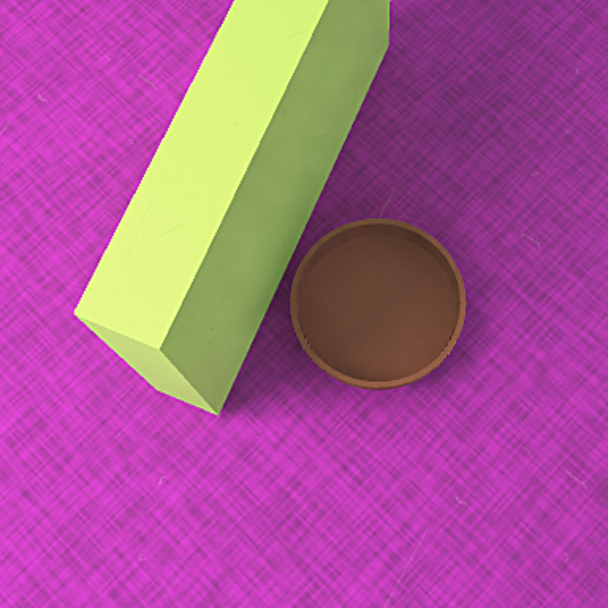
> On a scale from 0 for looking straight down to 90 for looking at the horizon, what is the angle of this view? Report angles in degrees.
16°
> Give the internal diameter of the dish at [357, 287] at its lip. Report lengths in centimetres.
5.9cm
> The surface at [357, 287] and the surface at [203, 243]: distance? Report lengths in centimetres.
10.9cm
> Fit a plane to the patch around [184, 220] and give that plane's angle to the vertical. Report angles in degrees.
90°
